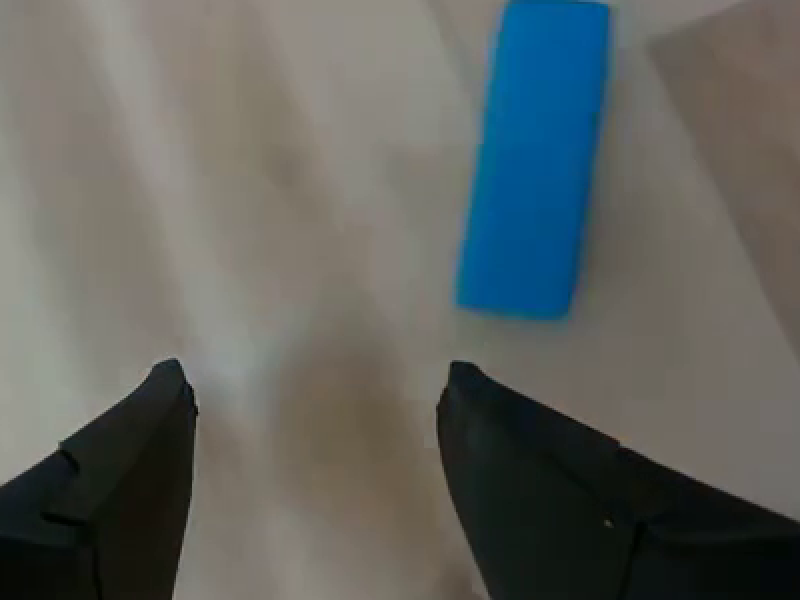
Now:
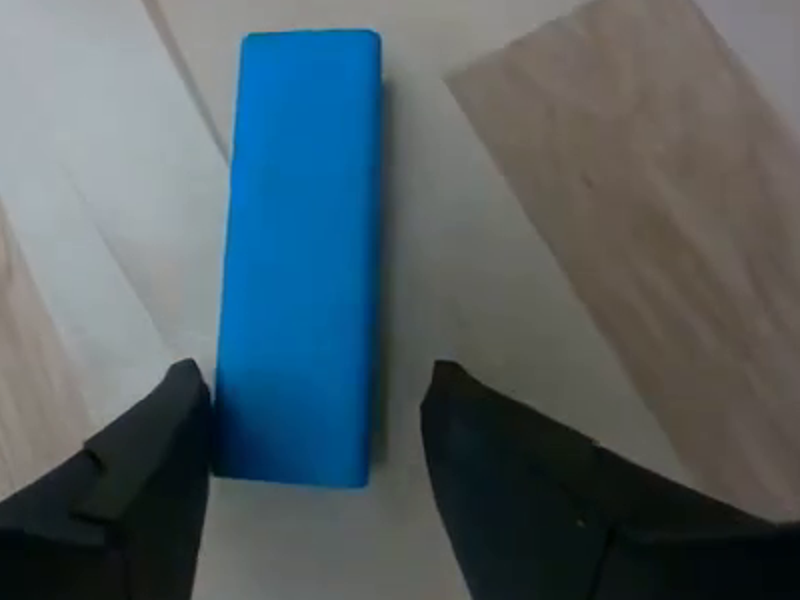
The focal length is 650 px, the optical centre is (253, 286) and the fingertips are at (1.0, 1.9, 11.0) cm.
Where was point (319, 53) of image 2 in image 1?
[563, 19]
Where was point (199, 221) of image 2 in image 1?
[445, 134]
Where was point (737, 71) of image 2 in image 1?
out of view
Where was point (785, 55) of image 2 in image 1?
out of view
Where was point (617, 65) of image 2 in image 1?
[785, 46]
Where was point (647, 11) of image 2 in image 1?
out of view
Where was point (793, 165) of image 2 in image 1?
out of view
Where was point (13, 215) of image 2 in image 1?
[310, 119]
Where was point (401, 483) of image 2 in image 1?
[592, 313]
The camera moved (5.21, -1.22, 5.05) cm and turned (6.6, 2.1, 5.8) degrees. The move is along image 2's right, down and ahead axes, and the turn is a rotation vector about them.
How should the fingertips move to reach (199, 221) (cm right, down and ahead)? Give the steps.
Match in image 1: (445, 134)
Lens distortion: small
Without the rotation = (445, 134) rotated by (-6.6, -2.1, -5.8) degrees = (404, 195)
Parallax in x = 404 - 199 = 205 px
Pixels from centre = 404 - 253 = 151 px
Depth = (focal length * move right - pixels from centre * move ahead) / parallax = (650 * 5.21 - 151 * 5.05) / 205 = (3386.5 - 762.55) / 205 = 2623.95 / 205 = 12.8 cm
Right of the camera = (x - centre x) * depth / focal length = (199 - 253) * 12.8 / 650 = -1.1 cm
Down from the camera = (y - centre y) * depth / focal length = (221 - 286) * 12.8 / 650 = -1.3 cm
From the fingertips = (right, down, depth) - fingertips = (-1.1, -1.3, 12.8) - (1.0, 1.9, 11.0) = (-2.1, -3.2, 1.8) cm
Between the fingers? no
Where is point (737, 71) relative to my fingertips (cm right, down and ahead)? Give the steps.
Match in image 1: out of view, so can't triangulate
Depth: about 11.3 cm
Right of the camera = (x - centre x) * depth / focal length = (737 - 253) * 11.3 / 650 = 8.4 cm
Down from the camera = (y - centre y) * depth / focal length = (71 - 286) * 11.3 / 650 = -3.7 cm
From the fingertips = (right, down, depth) - fingertips = (8.4, -3.7, 11.3) - (1.0, 1.9, 11.0) = (7.4, -5.6, 0.3) cm
Between the fingers? no
